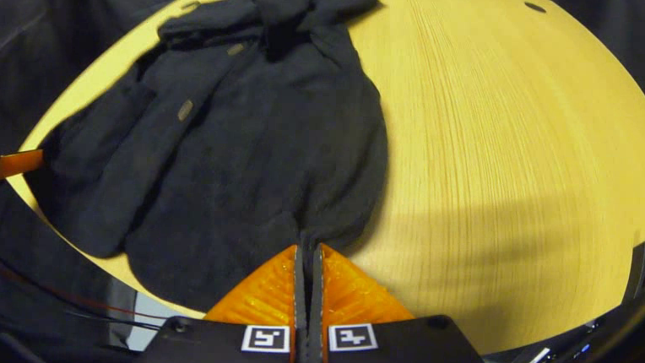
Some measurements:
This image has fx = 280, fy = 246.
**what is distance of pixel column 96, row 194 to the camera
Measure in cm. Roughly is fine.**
I'd say 19 centimetres.

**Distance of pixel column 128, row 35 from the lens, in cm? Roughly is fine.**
Roughly 47 centimetres.

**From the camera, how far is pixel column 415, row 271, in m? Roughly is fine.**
The depth is 0.15 metres.

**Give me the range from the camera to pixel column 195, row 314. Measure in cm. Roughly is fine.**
Estimated at 14 centimetres.

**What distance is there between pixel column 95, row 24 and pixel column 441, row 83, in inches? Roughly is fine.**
My estimate is 50 inches.

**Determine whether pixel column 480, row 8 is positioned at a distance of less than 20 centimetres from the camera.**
no

